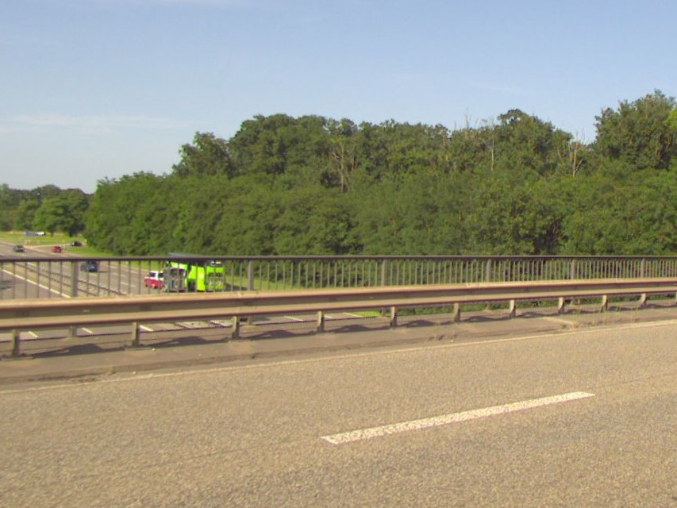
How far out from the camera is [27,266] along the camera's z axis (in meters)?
9.93

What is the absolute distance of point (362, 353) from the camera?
1002 cm

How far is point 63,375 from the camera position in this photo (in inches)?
338

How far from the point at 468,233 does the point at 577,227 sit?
15.8m

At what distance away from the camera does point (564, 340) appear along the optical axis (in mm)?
11254

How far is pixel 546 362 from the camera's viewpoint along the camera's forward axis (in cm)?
927

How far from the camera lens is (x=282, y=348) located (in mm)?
10080

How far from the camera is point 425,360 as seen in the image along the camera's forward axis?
943 cm

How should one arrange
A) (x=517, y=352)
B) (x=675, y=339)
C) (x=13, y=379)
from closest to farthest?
(x=13, y=379), (x=517, y=352), (x=675, y=339)

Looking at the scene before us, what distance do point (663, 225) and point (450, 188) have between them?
23.2 m

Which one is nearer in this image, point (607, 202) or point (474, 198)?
point (607, 202)

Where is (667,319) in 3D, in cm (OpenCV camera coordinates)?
(618, 119, 1427)

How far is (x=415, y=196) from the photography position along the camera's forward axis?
260 ft

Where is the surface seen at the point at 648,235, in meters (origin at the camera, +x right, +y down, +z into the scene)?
(22.30, -1.26, 54.57)

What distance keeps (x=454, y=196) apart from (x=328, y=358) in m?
62.5

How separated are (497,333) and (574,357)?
254cm

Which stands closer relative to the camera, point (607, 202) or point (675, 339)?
point (675, 339)

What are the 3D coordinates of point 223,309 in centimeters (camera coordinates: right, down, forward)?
(-141, 66, 1016)

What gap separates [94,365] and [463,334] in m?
5.36

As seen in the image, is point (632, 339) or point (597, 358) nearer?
point (597, 358)

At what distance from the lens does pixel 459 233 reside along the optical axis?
6993 cm

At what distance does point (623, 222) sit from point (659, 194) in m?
3.13

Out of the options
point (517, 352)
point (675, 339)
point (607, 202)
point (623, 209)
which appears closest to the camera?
point (517, 352)
